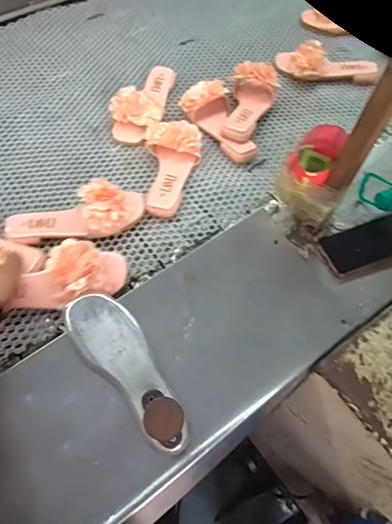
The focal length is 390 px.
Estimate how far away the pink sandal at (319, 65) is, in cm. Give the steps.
Opposite edges: (274, 58), (377, 65)
Actual span ≈ 24.4 cm
Span in pixels = √((377 − 274)² + (65 − 58)²) = 103 px
Distance = focal length × actual span / span in pixels = 390 × 24.4 / 103 = 92.4 cm
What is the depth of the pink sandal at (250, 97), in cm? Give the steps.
Opposite edges: (260, 62), (242, 143)
Actual span ≈ 17.5 cm
Span in pixels = √((260 − 242)² + (143 − 62)²) = 83 px
Distance = focal length × actual span / span in pixels = 390 × 17.5 / 83 = 82.2 cm
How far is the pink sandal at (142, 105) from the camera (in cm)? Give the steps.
Opposite edges: (172, 69), (113, 137)
Actual span ≈ 19.2 cm
Span in pixels = √((172 − 113)² + (137 − 69)²) = 90 px
Distance = focal length × actual span / span in pixels = 390 × 19.2 / 90 = 83.2 cm
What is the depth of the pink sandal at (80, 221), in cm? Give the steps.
Opposite edges: (4, 227), (144, 199)
Actual span ≈ 24.8 cm
Span in pixels = √((144 − 4)² + (227 − 199)²) = 143 px
Distance = focal length × actual span / span in pixels = 390 × 24.8 / 143 = 67.6 cm
